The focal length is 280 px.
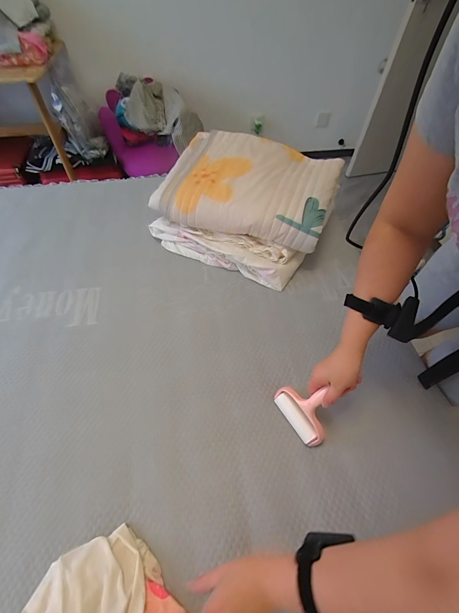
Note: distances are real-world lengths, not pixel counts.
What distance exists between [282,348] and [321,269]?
0.295m

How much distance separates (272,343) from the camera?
2.191 ft

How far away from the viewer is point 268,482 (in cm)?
51.3

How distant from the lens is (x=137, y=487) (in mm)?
504

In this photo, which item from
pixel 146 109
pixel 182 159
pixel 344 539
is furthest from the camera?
pixel 146 109

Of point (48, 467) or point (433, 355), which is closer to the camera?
point (48, 467)

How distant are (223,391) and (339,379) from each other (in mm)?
251

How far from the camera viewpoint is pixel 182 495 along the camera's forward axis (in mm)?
499

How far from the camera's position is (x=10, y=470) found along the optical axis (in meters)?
0.514

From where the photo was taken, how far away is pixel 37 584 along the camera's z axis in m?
0.422

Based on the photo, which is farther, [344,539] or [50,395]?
[50,395]

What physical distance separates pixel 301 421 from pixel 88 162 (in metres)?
1.844

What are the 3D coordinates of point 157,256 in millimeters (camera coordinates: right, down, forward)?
(-211, -147, 818)

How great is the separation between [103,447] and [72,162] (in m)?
1.689

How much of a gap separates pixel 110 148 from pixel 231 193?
147.1 cm

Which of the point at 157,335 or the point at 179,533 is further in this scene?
the point at 157,335

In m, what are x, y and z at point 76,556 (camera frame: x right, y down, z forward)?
(-0.238, 0.387, 0.432)

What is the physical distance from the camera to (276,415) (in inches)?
22.85

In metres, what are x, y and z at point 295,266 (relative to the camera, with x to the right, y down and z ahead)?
(0.183, -0.110, 0.773)

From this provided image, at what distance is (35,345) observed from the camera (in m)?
0.653

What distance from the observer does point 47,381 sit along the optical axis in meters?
0.611

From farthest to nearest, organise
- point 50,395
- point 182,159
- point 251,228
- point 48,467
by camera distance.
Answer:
1. point 182,159
2. point 251,228
3. point 50,395
4. point 48,467

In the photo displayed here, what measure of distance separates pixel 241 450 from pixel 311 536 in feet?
0.603
